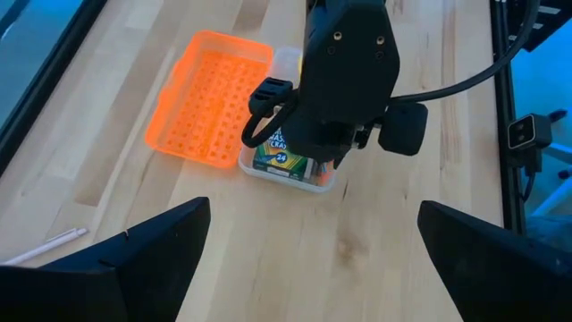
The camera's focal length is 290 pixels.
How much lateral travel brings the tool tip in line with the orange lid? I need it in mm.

left by 140 millimetres

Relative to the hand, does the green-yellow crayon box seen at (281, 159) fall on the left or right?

left

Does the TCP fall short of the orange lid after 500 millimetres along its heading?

nope

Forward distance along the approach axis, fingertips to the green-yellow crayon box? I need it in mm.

268 millimetres

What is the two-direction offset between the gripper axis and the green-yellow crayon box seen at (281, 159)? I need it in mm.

left by 21 millimetres / down by 71 millimetres

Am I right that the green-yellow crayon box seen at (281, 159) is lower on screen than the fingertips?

nope

